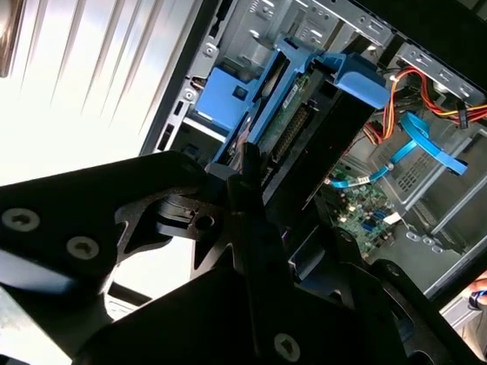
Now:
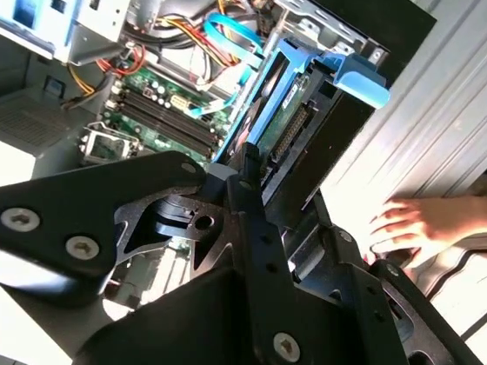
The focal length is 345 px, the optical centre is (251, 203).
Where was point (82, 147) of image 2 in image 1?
hidden
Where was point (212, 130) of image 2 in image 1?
[342, 194]
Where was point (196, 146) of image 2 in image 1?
hidden
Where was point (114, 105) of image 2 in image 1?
hidden
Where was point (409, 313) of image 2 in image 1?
on the gripper
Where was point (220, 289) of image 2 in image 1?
on the gripper
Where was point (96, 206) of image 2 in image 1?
on the gripper
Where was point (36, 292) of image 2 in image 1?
on the gripper
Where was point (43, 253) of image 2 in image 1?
on the gripper
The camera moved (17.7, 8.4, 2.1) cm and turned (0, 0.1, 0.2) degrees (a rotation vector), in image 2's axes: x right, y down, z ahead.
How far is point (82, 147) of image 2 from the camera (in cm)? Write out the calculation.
Match in image 1: hidden, so can't triangulate
Depth by eye ≈ 45.6 cm
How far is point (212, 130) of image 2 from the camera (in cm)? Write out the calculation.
Match in image 1: (342, 194)
Lens distortion: small
Corrected for the turn = (342, 194) rotated by (0, -0.1, -0.2) degrees = (341, 194)
Disparity in x = 341 - 212 = 129 px
Pixels from centre = 341 - 251 = 90 px
Depth = (focal length × move right - pixels from centre × move ahead) / disparity = (345 × 17.7 - 90 × 2.1) / 129 = (6106.5 - 189) / 129 = 5917.5 / 129 = 45.9 cm
